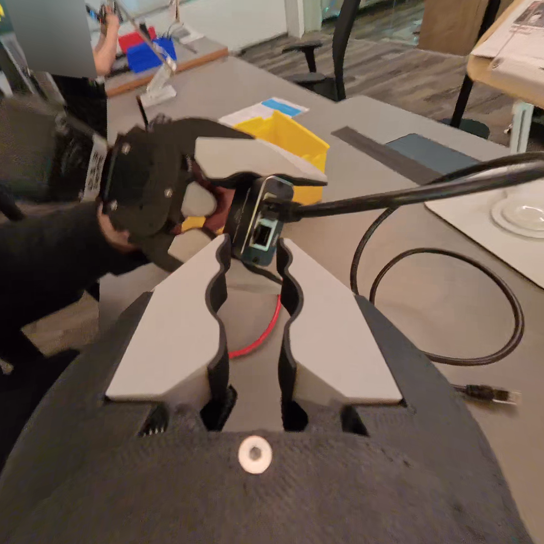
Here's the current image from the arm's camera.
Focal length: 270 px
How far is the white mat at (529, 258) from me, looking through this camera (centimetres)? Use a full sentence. Judging by eye, the white mat at (529, 258) is 36.1 cm from the camera.
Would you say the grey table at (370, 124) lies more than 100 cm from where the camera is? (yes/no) No.
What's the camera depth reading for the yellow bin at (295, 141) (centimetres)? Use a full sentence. The scene depth at the yellow bin at (295, 141) is 51.2 cm.
